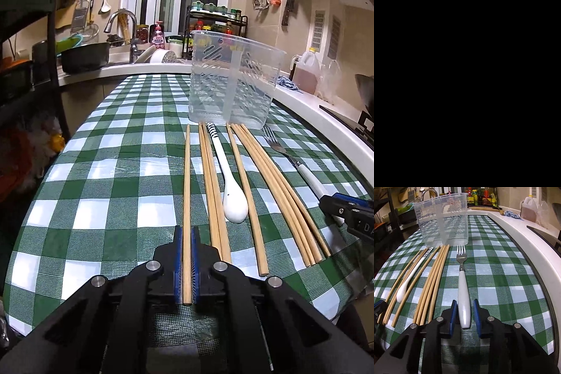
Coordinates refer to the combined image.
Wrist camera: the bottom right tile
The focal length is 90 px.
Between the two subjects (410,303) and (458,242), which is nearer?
(410,303)

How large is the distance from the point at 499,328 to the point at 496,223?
52.3cm

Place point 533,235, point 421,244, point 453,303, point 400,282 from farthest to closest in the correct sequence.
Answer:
point 421,244
point 533,235
point 400,282
point 453,303

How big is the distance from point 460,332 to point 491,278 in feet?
0.350

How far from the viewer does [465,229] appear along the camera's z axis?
0.210 metres

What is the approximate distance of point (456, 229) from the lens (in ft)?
0.678

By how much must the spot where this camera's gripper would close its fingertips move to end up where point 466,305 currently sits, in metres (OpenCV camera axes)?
(0.001, -0.003, -0.011)

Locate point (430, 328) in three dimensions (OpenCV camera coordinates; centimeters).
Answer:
(-3.1, 4.2, 6.3)

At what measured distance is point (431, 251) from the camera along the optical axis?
229mm

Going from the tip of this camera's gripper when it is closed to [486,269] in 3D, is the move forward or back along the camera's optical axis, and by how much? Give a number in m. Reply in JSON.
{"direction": "forward", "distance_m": 0.043}

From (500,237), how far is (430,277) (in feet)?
0.900

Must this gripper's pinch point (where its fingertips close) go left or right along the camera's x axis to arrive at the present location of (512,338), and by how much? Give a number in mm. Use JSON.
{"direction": "right", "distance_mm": 43}

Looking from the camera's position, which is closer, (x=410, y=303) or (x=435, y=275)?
(x=410, y=303)

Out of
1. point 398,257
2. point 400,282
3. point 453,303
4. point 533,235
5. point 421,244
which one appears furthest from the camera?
point 421,244

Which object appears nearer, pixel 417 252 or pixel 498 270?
pixel 498 270

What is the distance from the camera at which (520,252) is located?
0.214 metres

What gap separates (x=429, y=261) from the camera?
0.657ft

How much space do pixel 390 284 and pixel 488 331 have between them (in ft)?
0.774

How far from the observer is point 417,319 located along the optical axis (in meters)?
0.109

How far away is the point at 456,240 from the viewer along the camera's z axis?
0.761 ft

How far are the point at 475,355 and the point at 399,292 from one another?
0.551 ft

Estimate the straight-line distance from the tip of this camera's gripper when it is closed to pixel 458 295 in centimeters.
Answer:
1.8

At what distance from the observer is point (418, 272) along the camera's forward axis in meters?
0.170

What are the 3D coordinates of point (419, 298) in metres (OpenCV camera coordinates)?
(-0.083, 0.031, 0.135)

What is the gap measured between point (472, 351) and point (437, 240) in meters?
0.273

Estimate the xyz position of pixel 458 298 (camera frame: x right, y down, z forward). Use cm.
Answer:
(-1.3, 2.7, 12.8)

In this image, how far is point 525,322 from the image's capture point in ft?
0.334
